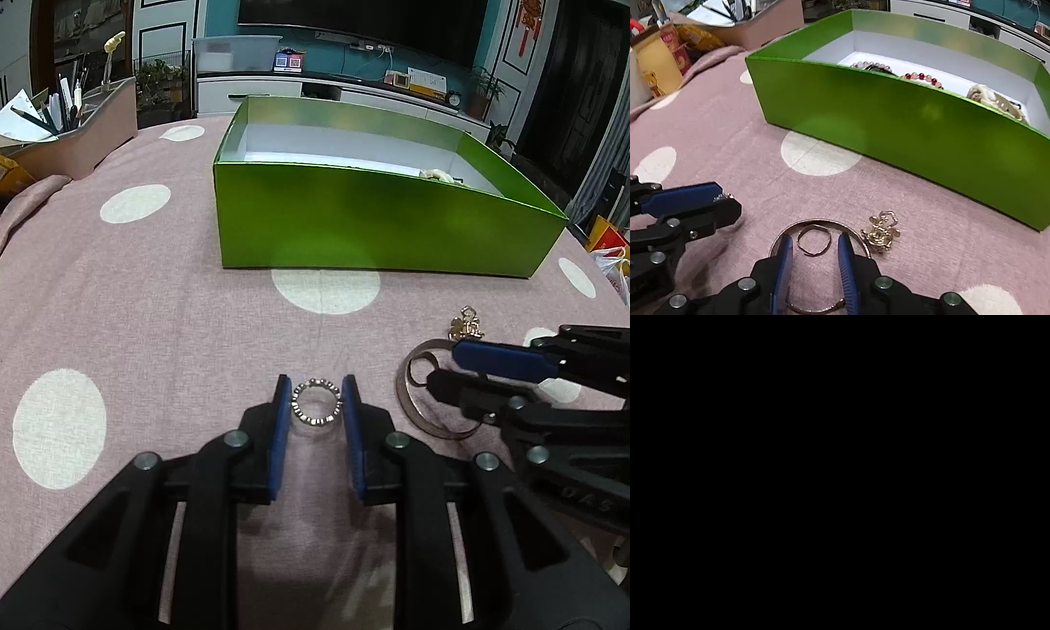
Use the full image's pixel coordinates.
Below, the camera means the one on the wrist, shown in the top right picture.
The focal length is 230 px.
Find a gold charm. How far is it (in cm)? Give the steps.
Pixel: (880, 233)
Opposite edges: (869, 245), (895, 214)
Apparent size = sqrt((895 - 869)**2 + (245 - 214)**2) = 40 px
True size ~ 2.3 cm
Distance from the camera = focal length * true size / apparent size = 230 * 2.3 / 40 = 13.2 cm
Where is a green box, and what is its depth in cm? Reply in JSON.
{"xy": [912, 126], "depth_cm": 13.0}
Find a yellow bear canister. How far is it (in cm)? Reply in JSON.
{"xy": [657, 65], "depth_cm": 29.5}
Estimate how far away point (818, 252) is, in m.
0.135
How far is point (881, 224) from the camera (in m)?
0.124
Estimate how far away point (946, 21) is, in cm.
111.8
